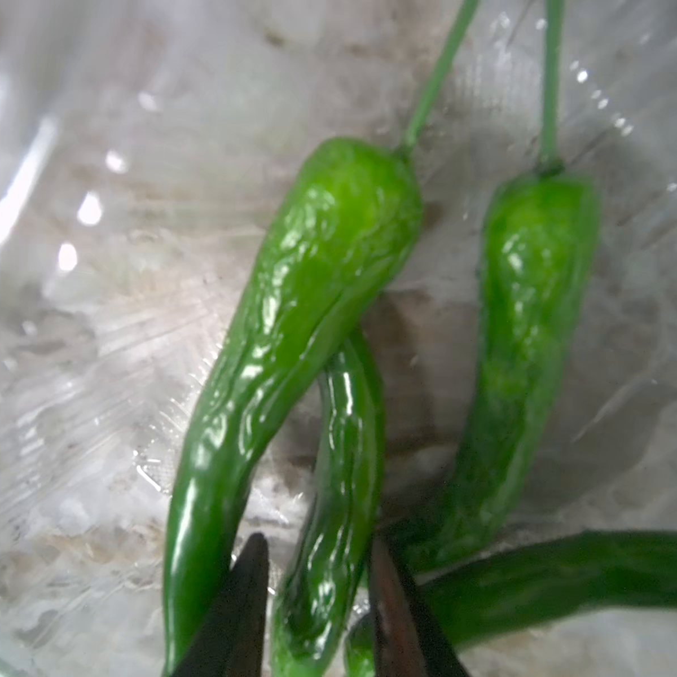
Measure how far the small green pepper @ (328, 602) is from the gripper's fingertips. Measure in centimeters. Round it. 1 cm.
